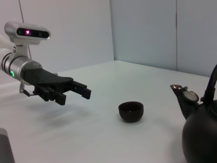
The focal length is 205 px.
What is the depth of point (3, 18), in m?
0.753
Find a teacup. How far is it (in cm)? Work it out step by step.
Location: (130, 111)
Endpoints: (119, 112), (143, 112)
Span in pixels = 143 - 119 = 24 px
Actual span: about 4.9 cm
Depth = focal length * actual span / span in pixels = 205 * 4.9 / 24 = 41.9 cm
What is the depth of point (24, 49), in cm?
48.1
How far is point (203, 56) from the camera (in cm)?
66.9
